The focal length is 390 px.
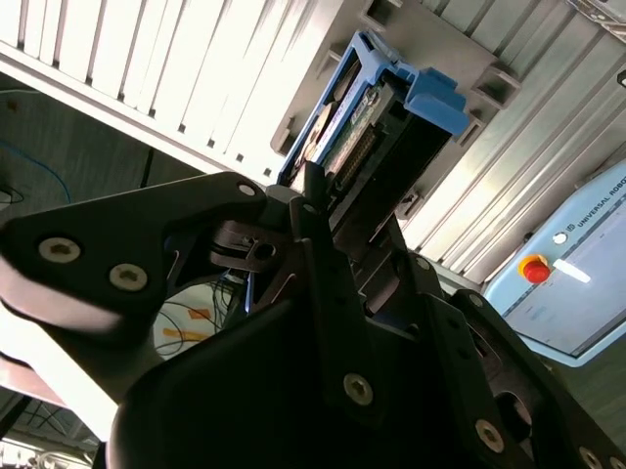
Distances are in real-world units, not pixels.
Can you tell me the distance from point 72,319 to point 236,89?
43.3 centimetres

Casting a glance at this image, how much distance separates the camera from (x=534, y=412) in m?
0.093

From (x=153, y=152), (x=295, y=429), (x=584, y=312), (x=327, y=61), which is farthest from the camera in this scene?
(x=153, y=152)

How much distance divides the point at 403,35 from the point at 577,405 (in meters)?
0.401

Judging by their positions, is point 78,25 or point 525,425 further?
point 78,25

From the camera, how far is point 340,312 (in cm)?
8.3

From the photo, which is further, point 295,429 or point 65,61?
point 65,61

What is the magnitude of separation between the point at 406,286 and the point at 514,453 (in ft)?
0.180

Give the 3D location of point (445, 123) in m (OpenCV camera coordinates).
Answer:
(0.042, -0.034, 0.120)

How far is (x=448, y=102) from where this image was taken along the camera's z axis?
0.387ft

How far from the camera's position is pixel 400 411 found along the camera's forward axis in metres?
0.074

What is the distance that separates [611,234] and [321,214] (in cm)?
52.4

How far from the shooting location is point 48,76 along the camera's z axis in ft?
1.508

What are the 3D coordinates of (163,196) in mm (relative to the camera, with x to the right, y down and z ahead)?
(-36, -9, 93)

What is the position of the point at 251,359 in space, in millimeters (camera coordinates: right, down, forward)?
(-11, 23, 70)

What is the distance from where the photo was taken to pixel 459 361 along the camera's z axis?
0.275 ft

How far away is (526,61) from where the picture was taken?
0.415 m

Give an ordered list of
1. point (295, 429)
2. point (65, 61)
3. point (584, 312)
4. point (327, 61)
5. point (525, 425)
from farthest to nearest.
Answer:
point (584, 312) → point (65, 61) → point (327, 61) → point (525, 425) → point (295, 429)

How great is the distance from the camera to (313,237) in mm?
105

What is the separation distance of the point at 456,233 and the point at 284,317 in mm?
495

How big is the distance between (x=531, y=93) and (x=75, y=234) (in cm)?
48.7

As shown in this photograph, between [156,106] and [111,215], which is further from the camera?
[156,106]

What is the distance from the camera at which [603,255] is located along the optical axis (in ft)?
1.642
